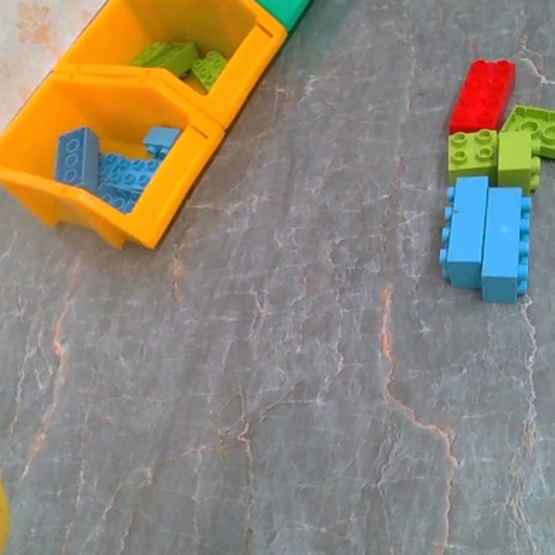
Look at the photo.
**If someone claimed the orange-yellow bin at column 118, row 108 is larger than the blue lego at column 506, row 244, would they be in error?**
No.

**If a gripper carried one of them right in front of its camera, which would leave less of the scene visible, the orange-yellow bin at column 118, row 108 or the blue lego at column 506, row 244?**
The orange-yellow bin.

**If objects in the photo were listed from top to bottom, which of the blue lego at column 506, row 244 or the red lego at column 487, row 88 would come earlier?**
The red lego.

